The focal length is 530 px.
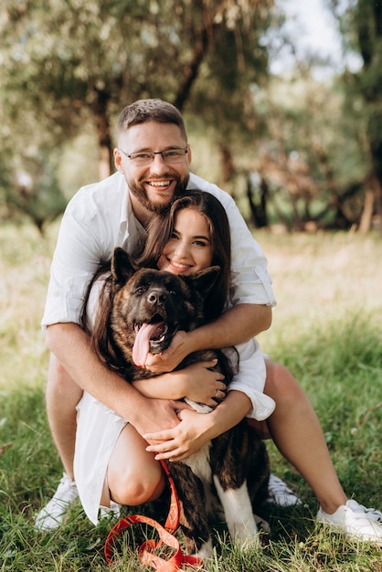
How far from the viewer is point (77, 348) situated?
235 cm

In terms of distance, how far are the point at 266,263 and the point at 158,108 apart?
0.95 metres

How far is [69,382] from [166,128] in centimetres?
134

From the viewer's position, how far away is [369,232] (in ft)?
37.5

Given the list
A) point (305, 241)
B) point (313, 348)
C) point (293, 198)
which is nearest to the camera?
point (313, 348)

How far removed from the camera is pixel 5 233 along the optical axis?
13.2 metres

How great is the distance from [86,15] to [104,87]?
1622 mm

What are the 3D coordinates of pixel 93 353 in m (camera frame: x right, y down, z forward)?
(-0.43, 0.30, 2.35)

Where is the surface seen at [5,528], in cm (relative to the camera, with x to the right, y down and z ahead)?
(-88, 115, 249)

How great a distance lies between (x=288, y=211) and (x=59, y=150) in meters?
12.3

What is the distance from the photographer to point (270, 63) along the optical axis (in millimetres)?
8836

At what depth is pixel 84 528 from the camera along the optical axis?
2.49m

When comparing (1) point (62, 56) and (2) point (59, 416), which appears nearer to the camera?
(2) point (59, 416)

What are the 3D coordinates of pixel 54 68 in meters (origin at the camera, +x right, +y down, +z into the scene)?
(-2.02, -3.22, 7.78)

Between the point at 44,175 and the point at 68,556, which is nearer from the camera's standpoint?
the point at 68,556

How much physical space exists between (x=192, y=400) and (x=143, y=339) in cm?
38

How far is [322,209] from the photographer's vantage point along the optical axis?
16.2m

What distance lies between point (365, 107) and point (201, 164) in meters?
4.22

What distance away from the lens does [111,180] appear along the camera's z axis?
9.26 feet

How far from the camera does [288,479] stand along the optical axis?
3035mm

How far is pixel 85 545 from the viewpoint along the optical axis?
242 cm

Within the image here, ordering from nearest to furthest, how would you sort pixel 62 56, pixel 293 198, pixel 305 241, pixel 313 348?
pixel 313 348
pixel 62 56
pixel 305 241
pixel 293 198

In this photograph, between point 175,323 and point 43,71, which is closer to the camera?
point 175,323
